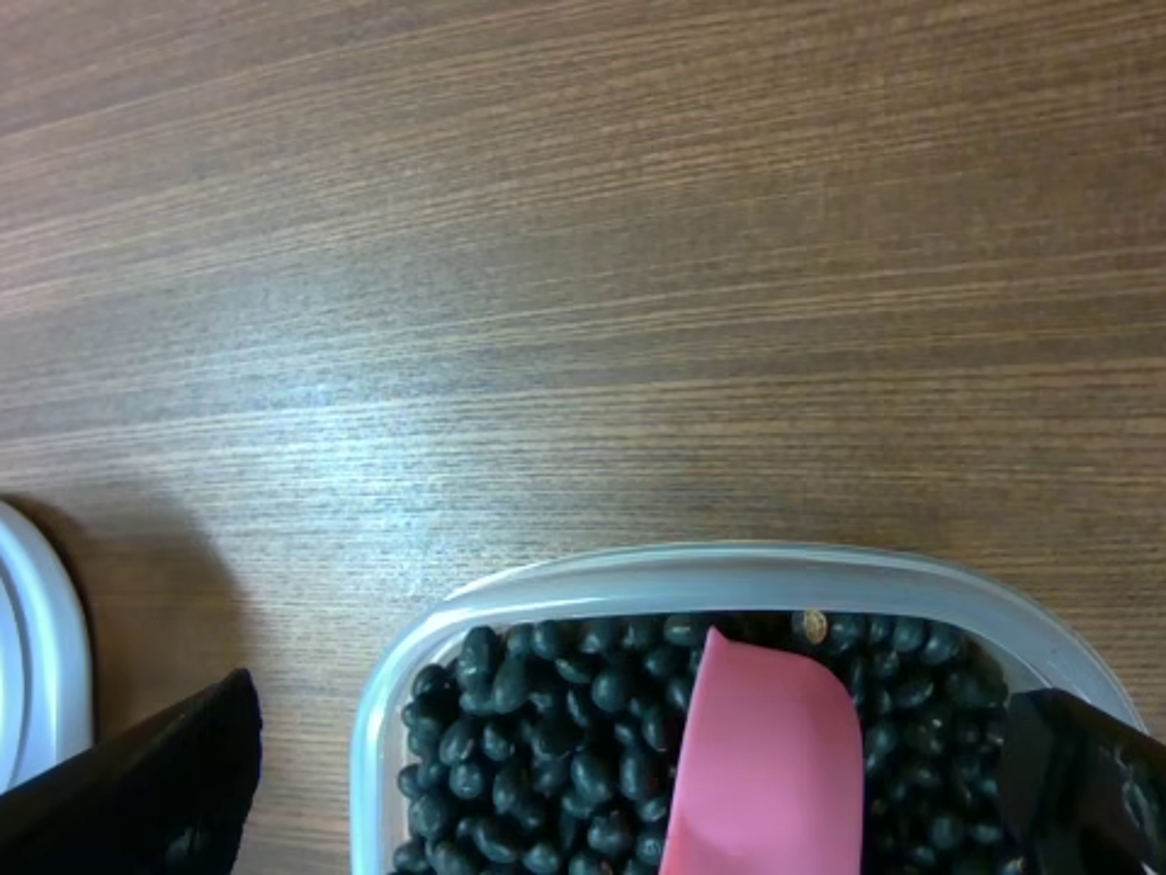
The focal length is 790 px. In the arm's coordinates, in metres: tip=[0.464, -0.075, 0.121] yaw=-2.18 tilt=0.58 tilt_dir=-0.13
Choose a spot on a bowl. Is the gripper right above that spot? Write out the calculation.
Bowl: pixel (676, 579)
Spot straight below the gripper: (743, 633)
Error right in the image ≈ -0.012 m
Error up in the image ≈ 0.012 m
Image right, in the arm's axes = (cos(yaw), sin(yaw)) = (cos(-2.18), sin(-2.18)) = (-0.572, -0.820)
Image up, in the arm's axes = (-sin(yaw), cos(yaw)) = (0.820, -0.572)
Move = error right * image right + error up * image up = -0.012 * (-0.572, -0.820) + 0.012 * (0.820, -0.572) = (0.017, 0.003) m
New position = tip + move = (0.464, -0.075) + (0.017, 0.003) = (0.481, -0.072) m
Length of the move = sqrt(0.017^2 + 0.003^2) = 0.017 m
Lined up (within 0.02 m)? 0.017 < 0.02, so yes
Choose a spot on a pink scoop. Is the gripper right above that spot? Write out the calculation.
Pink scoop: pixel (766, 791)
Spot straight below the gripper: (743, 633)
Error right in the image ≈ 0.007 m
Error up in the image ≈ -0.024 m
Image right, in the arm's axes = (cos(yaw), sin(yaw)) = (cos(-2.18), sin(-2.18)) = (-0.572, -0.820)
Image up, in the arm's axes = (-sin(yaw), cos(yaw)) = (0.820, -0.572)
Move = error right * image right + error up * image up = 0.007 * (-0.572, -0.820) + (-0.024) * (0.820, -0.572) = (-0.024, 0.008) m
New position = tip + move = (0.464, -0.075) + (-0.024, 0.008) = (0.440, -0.067) m
Length of the move = sqrt((-0.024)^2 + 0.008^2) = 0.025 m
Lined up (within 0.02 m)? 0.025 >= 0.02, so no
